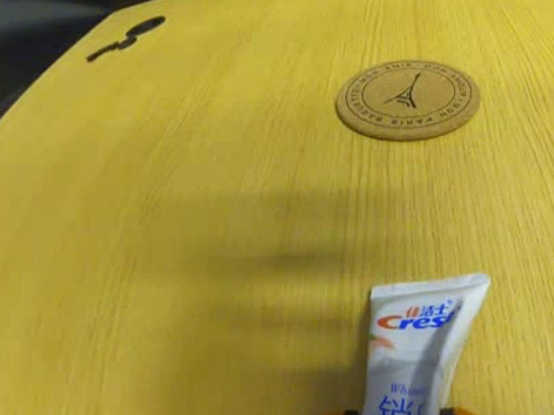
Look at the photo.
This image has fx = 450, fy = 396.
What's the z-distance of the spot at pixel (193,396) from the camera? In m, please. A rough figure will do. Just the number.

0.16

What's the z-distance of the spot at pixel (393,29) from the camera? In m, please. A rough figure will do. Just the number.

0.32

What's the z-distance of the spot at pixel (257,224) from the camera? In m, please. A rough figure will do. Just the number.

0.21

What's the z-distance of the spot at pixel (260,290) from the camera? In m, please. A rough figure will do. Just the number.

0.19

